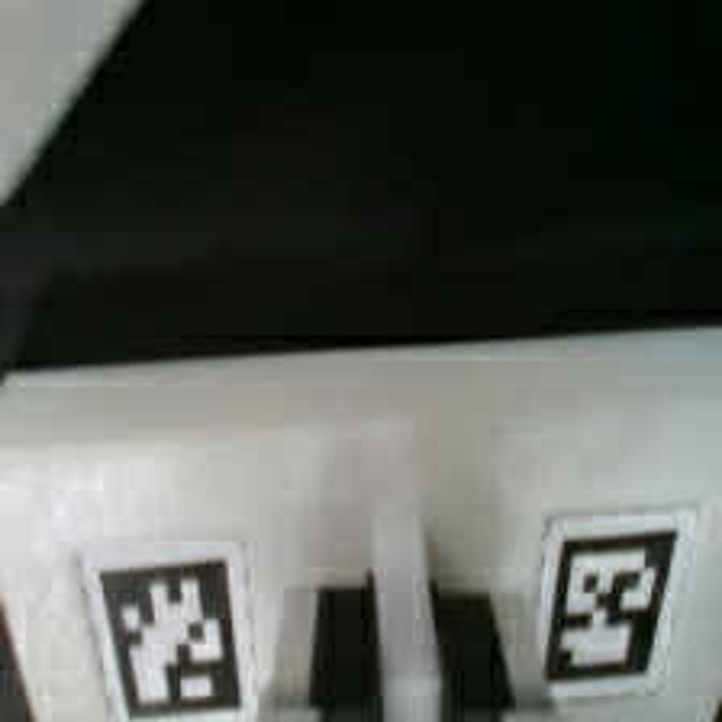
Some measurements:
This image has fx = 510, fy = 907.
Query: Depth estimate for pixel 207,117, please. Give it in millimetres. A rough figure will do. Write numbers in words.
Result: eighty-two millimetres
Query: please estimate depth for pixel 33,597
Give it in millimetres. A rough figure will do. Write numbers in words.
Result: seventy-four millimetres
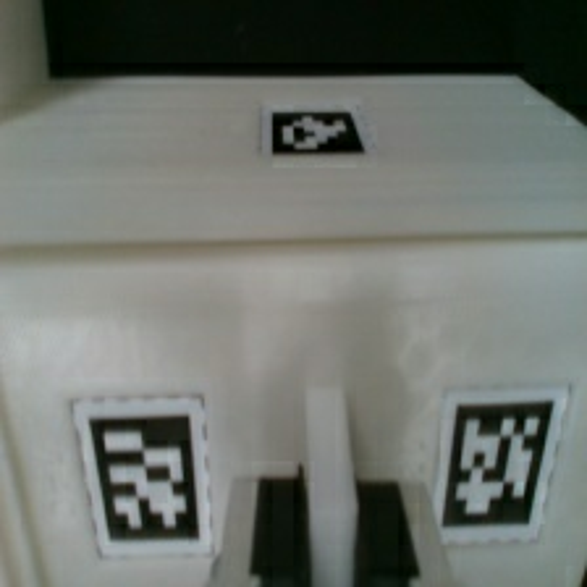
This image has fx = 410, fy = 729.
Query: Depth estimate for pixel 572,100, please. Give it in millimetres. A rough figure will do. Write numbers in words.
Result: one hundred twenty-seven millimetres
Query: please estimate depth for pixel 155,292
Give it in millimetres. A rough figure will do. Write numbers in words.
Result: seventy-one millimetres
